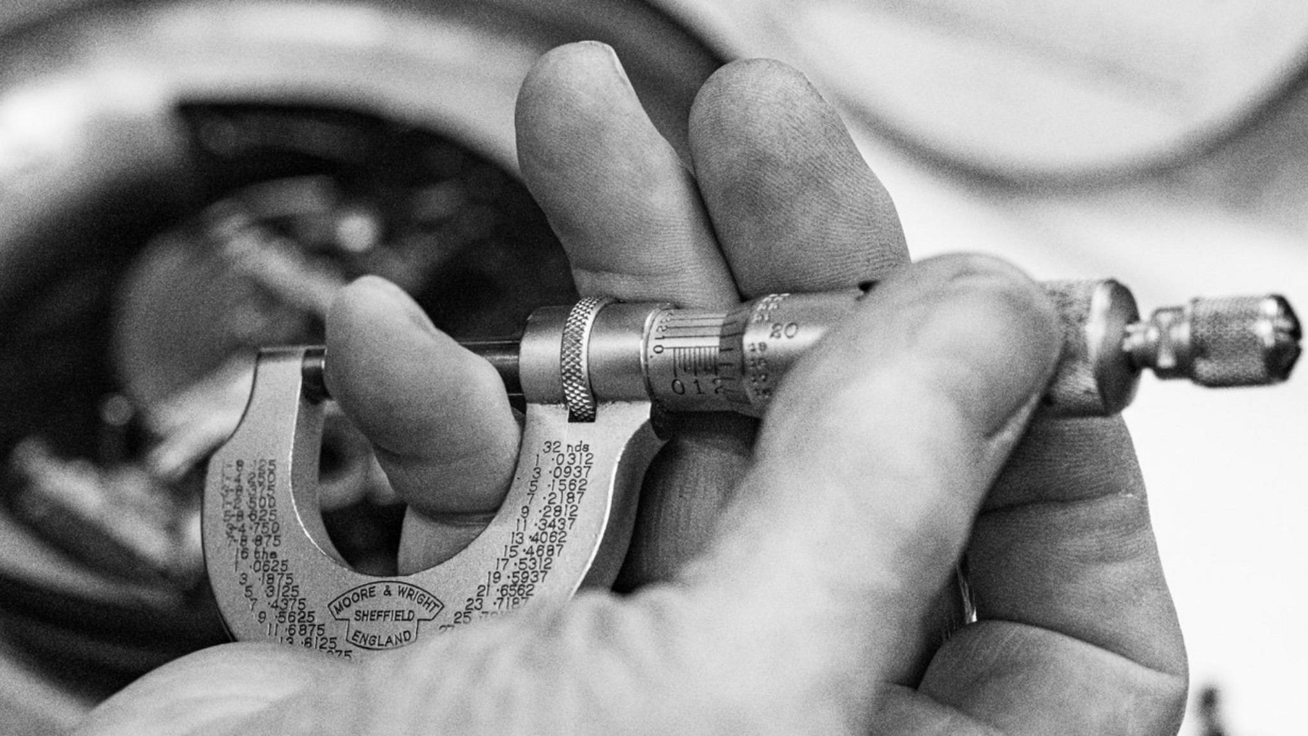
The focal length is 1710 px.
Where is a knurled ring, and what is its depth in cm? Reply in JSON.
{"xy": [578, 358], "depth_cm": 20.8}
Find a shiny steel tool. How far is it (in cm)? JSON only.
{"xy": [612, 445], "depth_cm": 20.7}
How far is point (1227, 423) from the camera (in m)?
0.27
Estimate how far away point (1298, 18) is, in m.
0.27
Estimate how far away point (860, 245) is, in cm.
21.7
